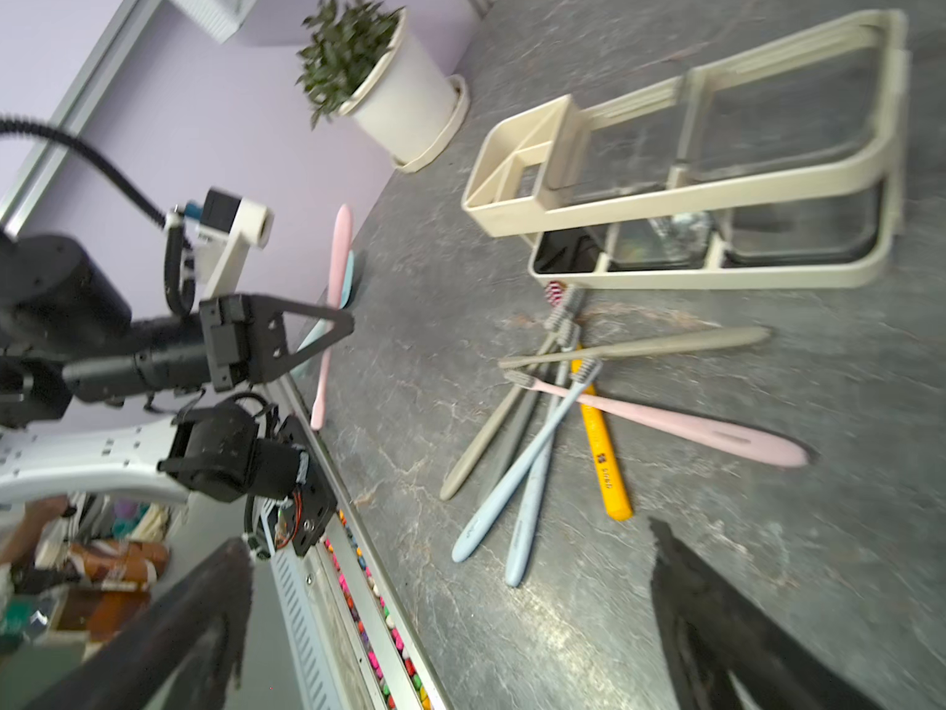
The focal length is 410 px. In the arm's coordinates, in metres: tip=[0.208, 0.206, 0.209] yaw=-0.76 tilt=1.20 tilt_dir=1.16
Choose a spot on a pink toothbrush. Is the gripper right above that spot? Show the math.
Pink toothbrush: pixel (316, 421)
Going straight down, the gripper lands at: (697, 608)
Error right in the image ≈ -0.289 m
Error up in the image ≈ 0.153 m
Image right, in the arm's axes = (cos(yaw), sin(yaw)) = (cos(-0.76), sin(-0.76)) = (0.725, -0.689)
Image up, in the arm's axes = (-sin(yaw), cos(yaw)) = (0.689, 0.725)
Move = error right × image right + error up × image up = -0.289 × (0.725, -0.689) + 0.153 × (0.689, 0.725) = (-0.104, 0.310) m
New position = tip + move = (0.208, 0.206) + (-0.104, 0.310) = (0.104, 0.516) m
Distance to move = √((-0.104)² + 0.310²) = 0.327 m
Lined up (within 0.02 m)? 0.327 ≥ 0.02, so no
